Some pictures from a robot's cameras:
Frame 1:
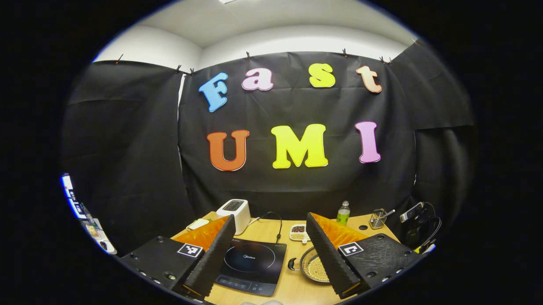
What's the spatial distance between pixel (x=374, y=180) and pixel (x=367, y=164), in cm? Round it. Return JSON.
{"answer_cm": 14}

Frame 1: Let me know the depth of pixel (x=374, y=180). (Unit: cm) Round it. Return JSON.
{"answer_cm": 70}

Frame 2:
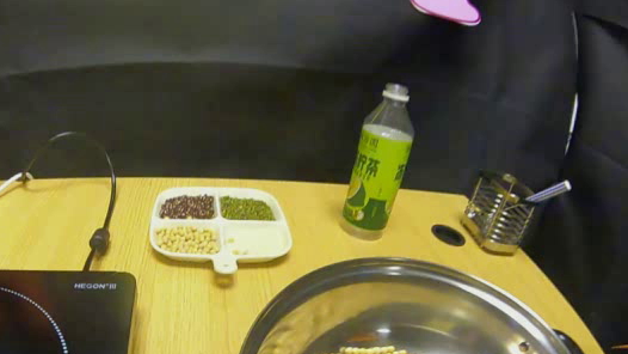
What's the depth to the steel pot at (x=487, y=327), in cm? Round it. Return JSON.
{"answer_cm": 27}

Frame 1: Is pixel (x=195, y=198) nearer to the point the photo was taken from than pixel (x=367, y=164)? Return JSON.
{"answer": false}

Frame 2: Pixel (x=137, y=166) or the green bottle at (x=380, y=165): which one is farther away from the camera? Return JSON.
{"answer": "pixel (x=137, y=166)"}

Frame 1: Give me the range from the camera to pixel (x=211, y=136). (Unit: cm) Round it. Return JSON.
{"answer_cm": 89}

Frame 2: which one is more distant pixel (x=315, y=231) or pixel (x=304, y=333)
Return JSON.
{"answer": "pixel (x=315, y=231)"}

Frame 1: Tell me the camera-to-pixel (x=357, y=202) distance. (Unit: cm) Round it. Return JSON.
{"answer_cm": 73}

